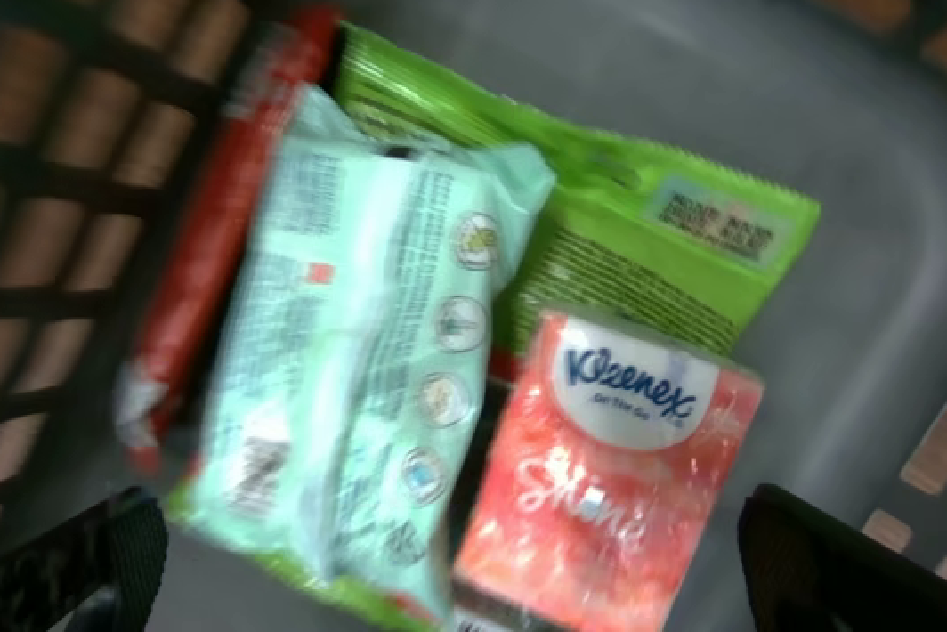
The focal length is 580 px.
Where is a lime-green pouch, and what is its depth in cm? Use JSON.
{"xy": [670, 241], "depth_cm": 16.3}
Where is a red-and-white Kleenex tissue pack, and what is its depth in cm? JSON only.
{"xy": [629, 412], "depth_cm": 13.2}
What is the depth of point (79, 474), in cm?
20.4
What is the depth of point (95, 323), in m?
0.186
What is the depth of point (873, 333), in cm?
17.1
